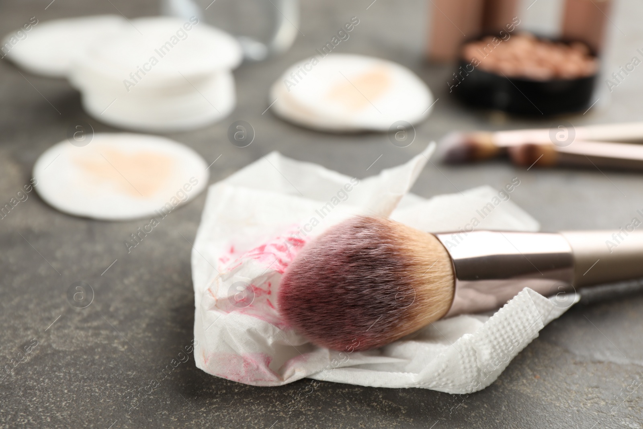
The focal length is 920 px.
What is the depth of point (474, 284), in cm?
24.0
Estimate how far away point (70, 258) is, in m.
0.289
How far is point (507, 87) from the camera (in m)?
0.380
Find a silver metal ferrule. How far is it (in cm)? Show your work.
Location: (505, 267)
Edges: (454, 272), (572, 258)
Size in pixels = √((572 - 454)² + (272 - 258)²) = 119 px
Real size ≈ 3.2 cm
Distance from the camera = focal length × real size / size in pixels = 920 × 3.2 / 119 = 24.7 cm
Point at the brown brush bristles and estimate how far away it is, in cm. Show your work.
Location: (366, 284)
Edges: (278, 303), (451, 266)
Size in pixels = √((451 - 278)² + (303 - 266)²) = 177 px
Real size ≈ 4.4 cm
Distance from the camera = focal length × real size / size in pixels = 920 × 4.4 / 177 = 22.9 cm
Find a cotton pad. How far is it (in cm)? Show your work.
Location: (119, 177)
Edges: (36, 178), (207, 174)
Size in pixels = √((207 - 36)² + (178 - 174)²) = 171 px
Real size ≈ 6.2 cm
Distance from the camera = focal length × real size / size in pixels = 920 × 6.2 / 171 = 33.4 cm
